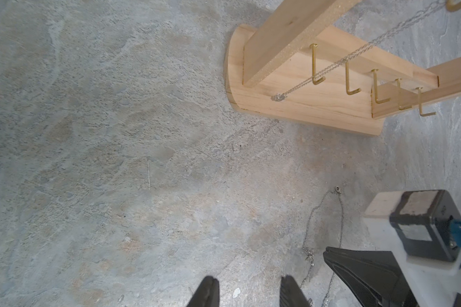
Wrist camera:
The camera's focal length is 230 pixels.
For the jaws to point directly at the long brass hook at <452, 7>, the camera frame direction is up.
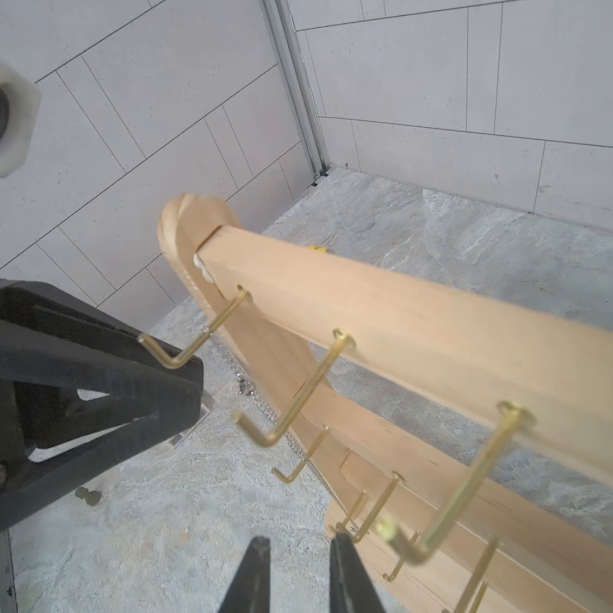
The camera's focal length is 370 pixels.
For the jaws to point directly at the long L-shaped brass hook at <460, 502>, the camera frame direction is up.
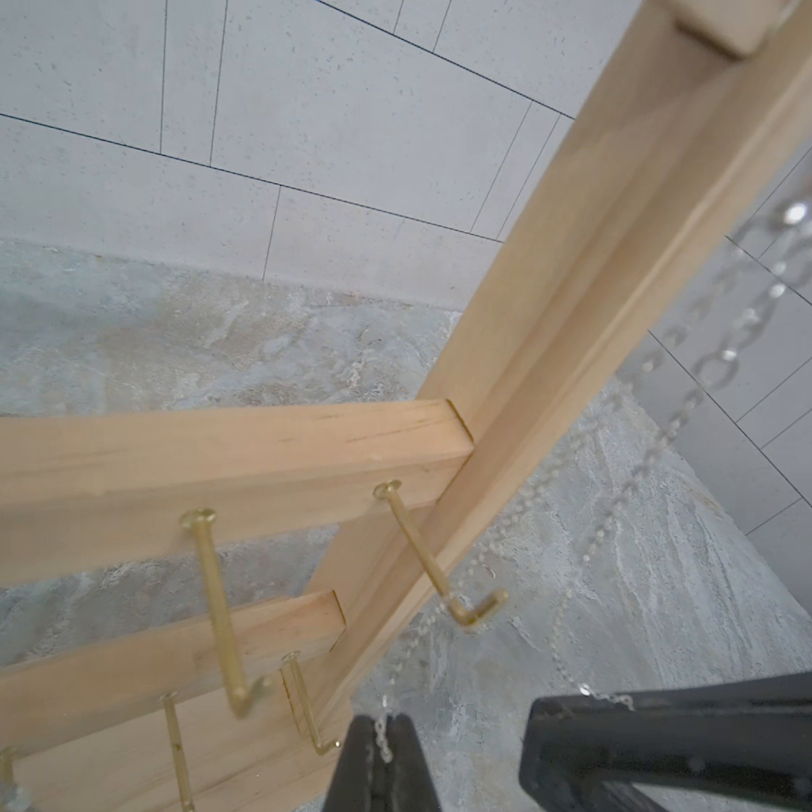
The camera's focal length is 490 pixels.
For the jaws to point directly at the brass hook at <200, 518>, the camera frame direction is up.
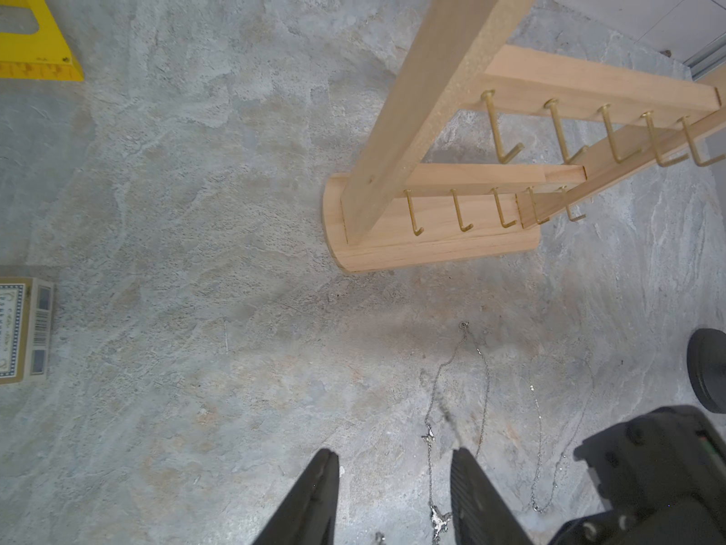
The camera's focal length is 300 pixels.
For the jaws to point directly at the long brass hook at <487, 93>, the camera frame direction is up.
